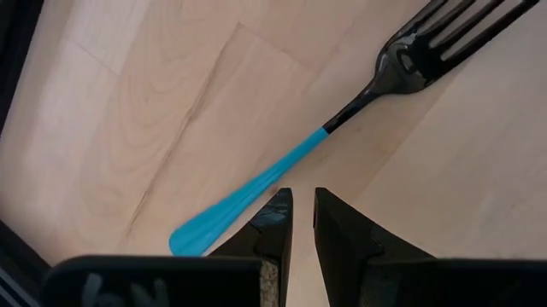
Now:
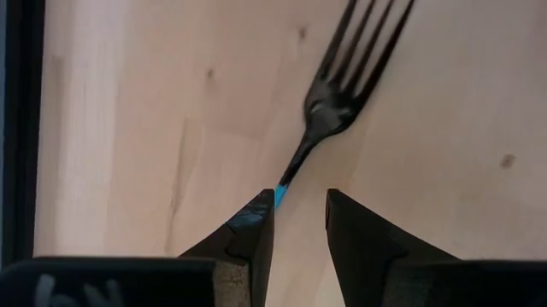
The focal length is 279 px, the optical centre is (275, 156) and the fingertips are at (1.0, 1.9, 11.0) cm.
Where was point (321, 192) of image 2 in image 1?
[360, 151]
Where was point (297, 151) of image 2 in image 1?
[358, 96]
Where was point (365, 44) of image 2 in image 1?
[487, 2]
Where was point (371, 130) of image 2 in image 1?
[443, 100]
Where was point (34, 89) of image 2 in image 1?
out of view
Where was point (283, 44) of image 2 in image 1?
out of view
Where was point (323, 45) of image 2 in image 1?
out of view
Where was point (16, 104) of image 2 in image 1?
out of view
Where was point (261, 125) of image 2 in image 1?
[326, 58]
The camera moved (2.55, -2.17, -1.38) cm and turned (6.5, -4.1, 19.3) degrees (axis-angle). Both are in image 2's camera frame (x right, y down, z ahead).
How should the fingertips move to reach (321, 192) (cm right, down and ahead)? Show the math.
In image 1: (360, 151)
Lens distortion: small
With the camera's turn undone = (360, 151) rotated by (-6.5, 4.1, -19.3) degrees = (381, 150)
Disparity in x = 381 − 321 = 60 px
Pixels from centre = 381 − 275 = 106 px
Depth = (focal length × move right − pixels from centre × move ahead) / disparity = (279 × 2.55 − 106 × (-1.38)) / 60 = (711.45 − (-146.28)) / 60 = 857.73 / 60 = 14.3 cm
Right of the camera = (x − centre x) × depth / focal length = (321 − 275) × 14.3 / 279 = 2.4 cm
Down from the camera = (y − centre y) × depth / focal length = (192 − 156) × 14.3 / 279 = 1.8 cm
Offset = (right, down, depth) − fingertips = (2.4, 1.8, 14.3) − (1.0, 1.9, 11.0) = (1.4, -0.1, 3.3) cm
Between the fingers? no
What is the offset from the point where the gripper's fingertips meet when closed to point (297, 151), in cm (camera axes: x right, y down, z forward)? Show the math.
In image 1: (358, 96)
Lens distortion: small
With the camera's turn undone = (358, 96) rotated by (-6.5, 4.1, -19.3) degrees = (358, 100)
Disparity in x = 358 − 297 = 61 px
Pixels from centre = 358 − 275 = 83 px
Depth = (focal length × move right − pixels from centre × move ahead) / disparity = (279 × 2.55 − 83 × (-1.38)) / 61 = (711.45 − (-114.54)) / 61 = 825.99 / 61 = 13.5 cm
Right of the camera = (x − centre x) × depth / focal length = (297 − 275) × 13.5 / 279 = 1.1 cm
Down from the camera = (y − centre y) × depth / focal length = (151 − 156) × 13.5 / 279 = -0.2 cm
Offset = (right, down, depth) − fingertips = (1.1, -0.2, 13.5) − (1.0, 1.9, 11.0) = (0.1, -2.1, 2.5) cm
Between the fingers? no
